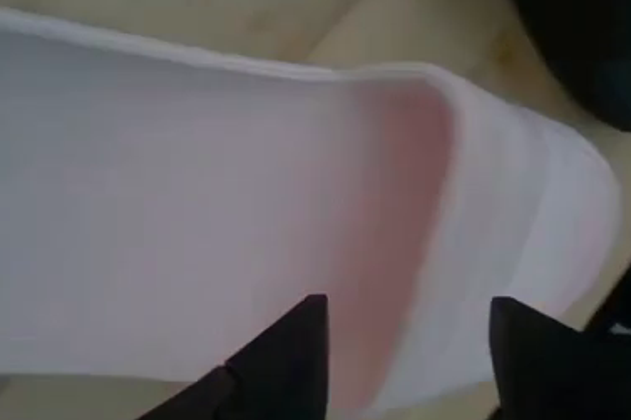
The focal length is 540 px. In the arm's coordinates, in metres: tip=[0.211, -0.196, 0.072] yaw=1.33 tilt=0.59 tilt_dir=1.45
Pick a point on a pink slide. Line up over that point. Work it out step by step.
Pink slide: pixel (102, 188)
Spot straight below the gripper: (265, 241)
Offset right in the image ≈ -0.043 m
Offset up in the image ≈ 0.020 m
Image right, in the arm's axes = (cos(yaw), sin(yaw)) = (cos(1.33), sin(1.33)) = (0.238, 0.971)
Image up, in the arm's axes = (-sin(yaw), cos(yaw)) = (-0.971, 0.238)
Move = offset right × image right + offset up × image up = -0.043 × (0.238, 0.971) + 0.020 × (-0.971, 0.238) = (-0.030, -0.037) m
New position = tip + move = (0.211, -0.196) + (-0.030, -0.037) = (0.181, -0.233) m
Length of the move = √((-0.030)² + (-0.037)²) = 0.048 m
Lined up before moving (within 0.02 m)? 0.048 ≥ 0.02, so no
